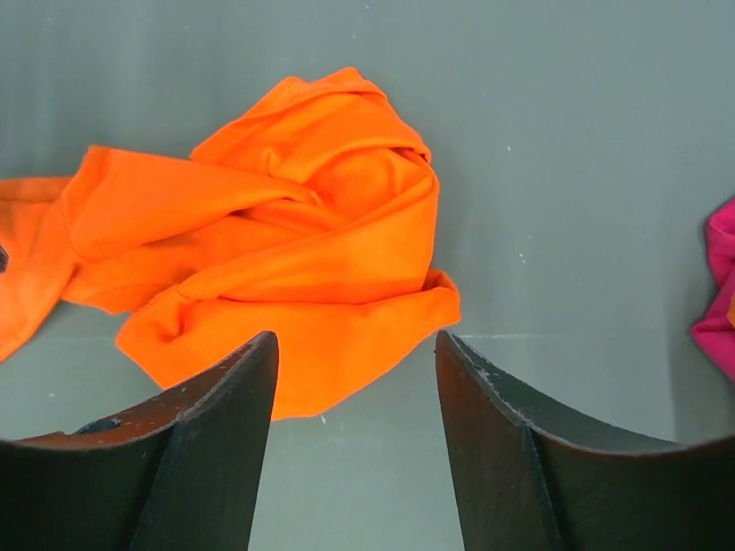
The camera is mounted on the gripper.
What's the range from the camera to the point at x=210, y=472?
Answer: 8.3 cm
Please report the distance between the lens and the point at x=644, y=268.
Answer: 33.9 cm
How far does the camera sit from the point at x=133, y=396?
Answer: 33.0 cm
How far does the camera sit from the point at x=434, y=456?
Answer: 32.6 cm
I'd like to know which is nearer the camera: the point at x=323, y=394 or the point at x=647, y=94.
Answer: the point at x=323, y=394
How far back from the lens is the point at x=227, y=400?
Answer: 9.2 cm
